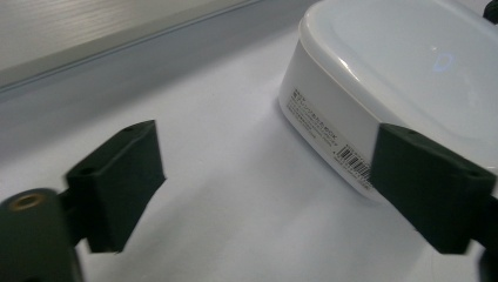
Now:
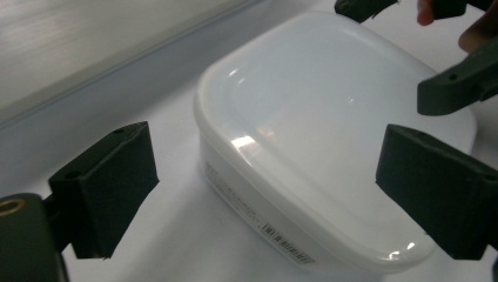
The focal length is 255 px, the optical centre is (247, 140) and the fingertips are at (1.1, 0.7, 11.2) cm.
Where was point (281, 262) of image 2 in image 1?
[343, 193]
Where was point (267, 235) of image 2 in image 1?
[340, 161]
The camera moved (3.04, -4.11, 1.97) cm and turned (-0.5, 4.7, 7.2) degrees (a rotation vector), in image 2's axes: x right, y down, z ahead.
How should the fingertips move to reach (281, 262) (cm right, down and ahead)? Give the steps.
In image 1: (343, 193)
Lens distortion: small
Without the rotation = (343, 193) rotated by (0.5, -4.7, -7.2) degrees = (325, 178)
Parallax in y = 178 - 262 = -84 px
Pixels from centre = 178 - 140 = 38 px
Depth = (focal length * move down - pixels from centre * move ahead) / parallax = (255 * (-4.11) - 38 * 1.97) / (-84) = (-1048.05 - 74.86) / (-84) = -1122.91 / (-84) = 13.4 cm
Right of the camera = (x - centre x) * depth / focal length = (281 - 247) * 13.4 / 255 = 1.8 cm
Down from the camera = (y - centre y) * depth / focal length = (262 - 140) * 13.4 / 255 = 6.4 cm
From the fingertips = (right, down, depth) - fingertips = (1.8, 6.4, 13.4) - (1.1, 0.7, 11.2) = (0.7, 5.7, 2.2) cm
Would the fingertips close on that exact spot? no
